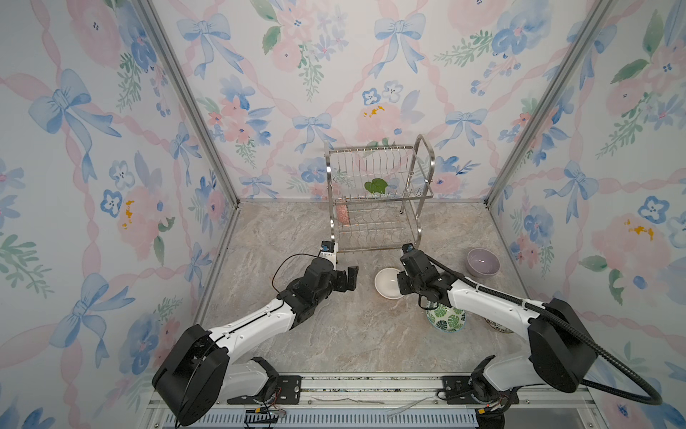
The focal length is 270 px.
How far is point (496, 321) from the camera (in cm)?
53.1
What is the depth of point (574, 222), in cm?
80.6
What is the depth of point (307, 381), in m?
0.778
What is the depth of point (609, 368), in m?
0.695
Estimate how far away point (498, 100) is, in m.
0.920
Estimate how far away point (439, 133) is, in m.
1.021
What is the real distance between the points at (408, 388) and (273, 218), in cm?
81.7
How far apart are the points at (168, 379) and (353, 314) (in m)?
0.562
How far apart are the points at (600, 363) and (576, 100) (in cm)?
75.6
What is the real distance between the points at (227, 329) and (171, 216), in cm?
52.9
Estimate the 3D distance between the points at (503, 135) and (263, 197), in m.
1.043
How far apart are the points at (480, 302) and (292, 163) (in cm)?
87.1
